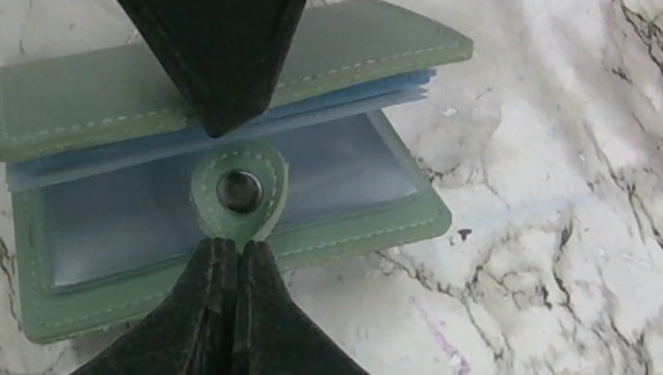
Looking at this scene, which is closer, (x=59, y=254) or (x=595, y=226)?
(x=59, y=254)

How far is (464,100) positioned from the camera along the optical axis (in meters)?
0.23

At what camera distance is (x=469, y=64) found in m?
0.24

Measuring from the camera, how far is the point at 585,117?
0.798 feet

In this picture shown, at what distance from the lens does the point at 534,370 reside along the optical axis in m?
0.21

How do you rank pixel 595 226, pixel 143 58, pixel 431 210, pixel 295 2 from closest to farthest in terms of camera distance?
pixel 295 2 → pixel 143 58 → pixel 431 210 → pixel 595 226

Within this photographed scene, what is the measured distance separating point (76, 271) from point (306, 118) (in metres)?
0.06

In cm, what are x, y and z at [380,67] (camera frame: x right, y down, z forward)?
(1.0, -2.5, 15.1)

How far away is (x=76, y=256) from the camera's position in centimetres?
15.6

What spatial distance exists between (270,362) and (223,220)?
0.07 m

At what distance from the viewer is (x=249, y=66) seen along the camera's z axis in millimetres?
123

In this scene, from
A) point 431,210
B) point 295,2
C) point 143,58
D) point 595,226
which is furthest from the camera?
point 595,226

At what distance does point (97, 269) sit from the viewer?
156 millimetres

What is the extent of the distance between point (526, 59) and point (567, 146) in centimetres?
3.2

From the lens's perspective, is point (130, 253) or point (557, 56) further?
point (557, 56)

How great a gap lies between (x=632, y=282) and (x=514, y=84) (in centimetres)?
7.2

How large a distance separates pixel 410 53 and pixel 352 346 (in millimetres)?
89

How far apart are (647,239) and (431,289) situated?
77 mm

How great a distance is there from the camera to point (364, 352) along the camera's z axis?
202 mm

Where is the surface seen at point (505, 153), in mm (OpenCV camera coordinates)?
(54, -11, 231)

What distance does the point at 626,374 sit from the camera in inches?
8.78

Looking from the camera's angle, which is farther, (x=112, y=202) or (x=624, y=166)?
(x=624, y=166)

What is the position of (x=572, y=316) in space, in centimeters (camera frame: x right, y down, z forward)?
(7.2, 3.9, 22.3)
